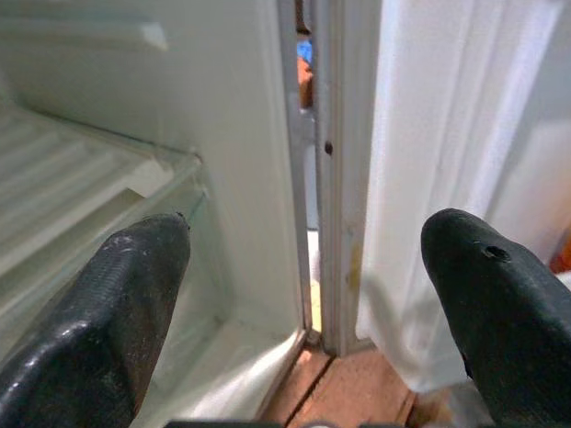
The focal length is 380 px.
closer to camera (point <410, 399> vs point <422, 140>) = point <422, 140>
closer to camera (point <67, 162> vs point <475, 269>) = point <475, 269>
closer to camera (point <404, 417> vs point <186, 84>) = point <186, 84>
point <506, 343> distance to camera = 2.6 in
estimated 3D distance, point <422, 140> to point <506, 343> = 7.9 in
